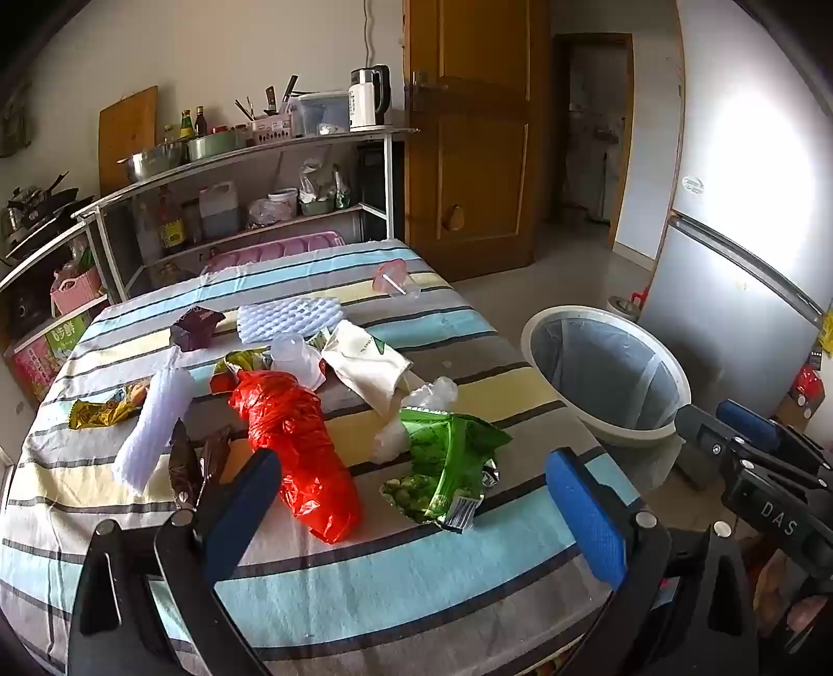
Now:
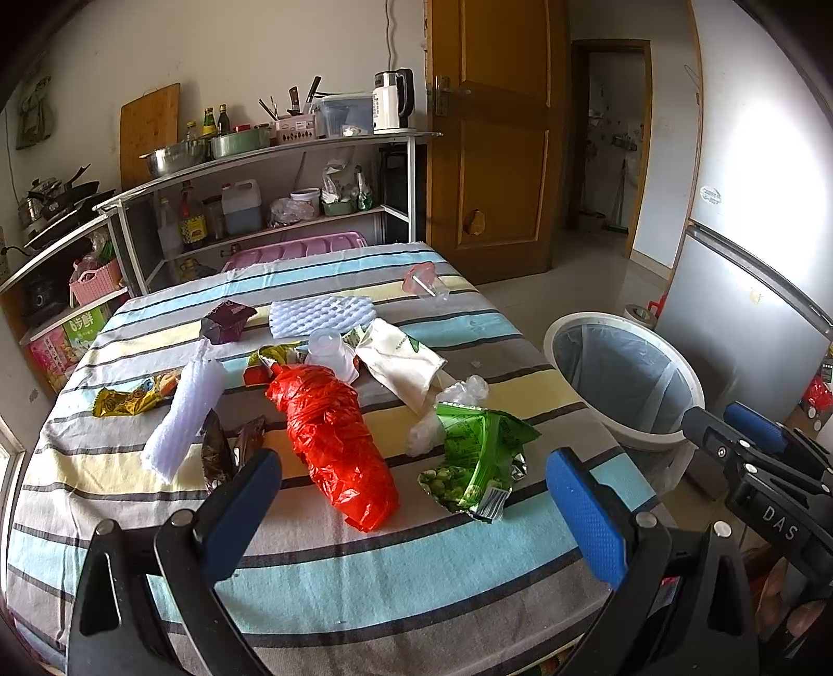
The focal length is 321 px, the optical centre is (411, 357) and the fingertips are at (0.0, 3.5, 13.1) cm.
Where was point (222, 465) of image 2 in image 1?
[190, 476]
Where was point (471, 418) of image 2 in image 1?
[436, 423]
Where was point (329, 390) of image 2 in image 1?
[288, 398]
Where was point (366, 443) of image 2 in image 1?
[326, 452]
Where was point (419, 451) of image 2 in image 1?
[384, 459]
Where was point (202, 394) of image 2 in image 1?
[169, 404]
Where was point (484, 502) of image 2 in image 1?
[453, 512]
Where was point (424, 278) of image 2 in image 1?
[394, 276]
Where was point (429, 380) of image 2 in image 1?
[394, 383]
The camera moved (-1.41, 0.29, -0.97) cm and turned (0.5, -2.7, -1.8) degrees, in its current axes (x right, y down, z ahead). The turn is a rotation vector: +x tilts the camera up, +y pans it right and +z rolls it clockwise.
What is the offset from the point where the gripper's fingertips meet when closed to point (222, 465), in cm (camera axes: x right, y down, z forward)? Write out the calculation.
Same point in image 1: (190, 476)
Lens distortion: too large to triangulate
Depth by eye: about 17.6 cm
Right of the camera: about -12.5 cm
Down from the camera: about 7.1 cm
Offset = (right, down, depth) - fingertips = (-12.5, 7.1, 17.6) - (0.0, 3.5, 13.1) = (-12.5, 3.6, 4.5) cm
Between the fingers? no
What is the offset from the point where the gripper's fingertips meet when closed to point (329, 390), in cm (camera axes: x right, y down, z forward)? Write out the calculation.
Same point in image 1: (288, 398)
Lens distortion: too large to triangulate
Depth by eye: about 18.6 cm
Right of the camera: about -4.9 cm
Down from the camera: about 2.0 cm
Offset = (right, down, depth) - fingertips = (-4.9, 2.0, 18.6) - (0.0, 3.5, 13.1) = (-4.9, -1.5, 5.5) cm
Between the fingers? no
